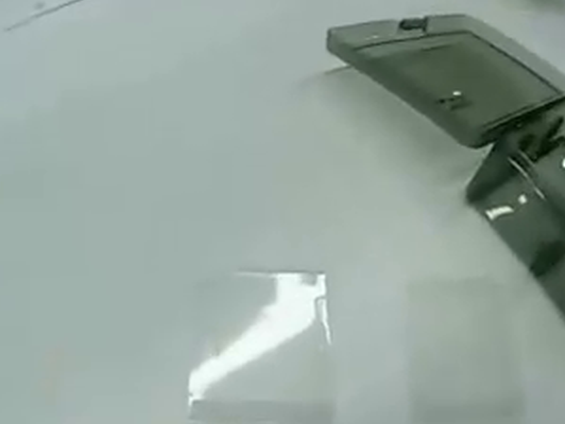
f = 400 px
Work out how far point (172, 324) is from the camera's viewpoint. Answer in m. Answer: 0.142 metres
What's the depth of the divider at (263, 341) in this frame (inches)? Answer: 5.6 inches
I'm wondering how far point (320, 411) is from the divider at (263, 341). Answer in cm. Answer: 3.3 centimetres
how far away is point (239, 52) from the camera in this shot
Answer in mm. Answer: 258 millimetres
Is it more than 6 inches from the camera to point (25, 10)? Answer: Yep
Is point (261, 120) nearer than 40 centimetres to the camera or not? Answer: Yep
